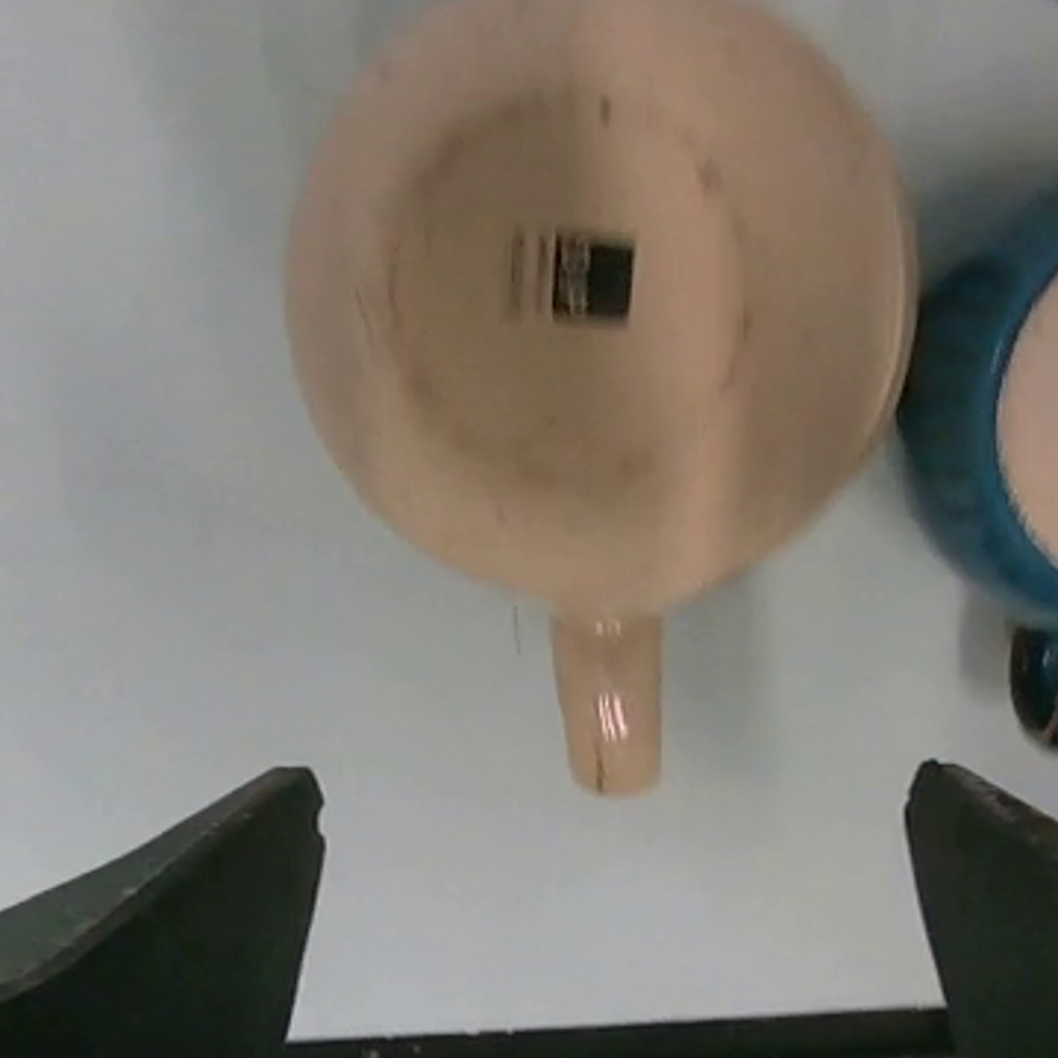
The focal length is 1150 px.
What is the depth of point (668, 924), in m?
0.268
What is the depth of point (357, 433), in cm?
16.2
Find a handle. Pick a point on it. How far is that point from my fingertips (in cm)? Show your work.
Where the fingertips would meet: at (612, 796), depth ≈ 14.9 cm
Handle: at (603, 656), depth ≈ 18.9 cm
Forward = object depth − fingertip depth = 18.9 − 14.9 = 4.0 cm
Right of the fingertips ≈ -0.2 cm
Down from the fingertips ≈ -1.8 cm
Distance = √(forward² + right² + down²) = √(4.0² + (-0.2)² + (-1.8)²) = 4.4 cm
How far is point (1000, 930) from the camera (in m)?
0.118
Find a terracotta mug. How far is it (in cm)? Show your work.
Position in the image: (603, 239)
Opposite edges: (428, 550), (775, 18)
Apparent span = √((775 − 428)² + (550 − 18)²) = 635 px
True span ≈ 8.5 cm
Distance = focal length × true span ÷ apparent span = 1150 × 8.5 ÷ 635 = 15.4 cm
